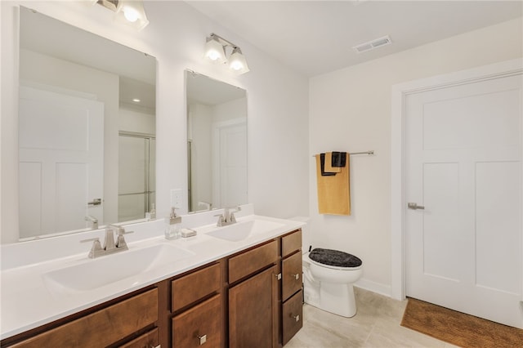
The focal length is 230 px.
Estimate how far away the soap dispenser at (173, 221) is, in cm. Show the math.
Opposite edges: (174, 206), (172, 239)
True size ≈ 19.6 cm
Size in pixels = √((174 − 172)² + (239 − 206)²) = 33 px
Distance from the camera = focal length × true size / size in pixels = 230 × 19.6 / 33 = 136.6 cm
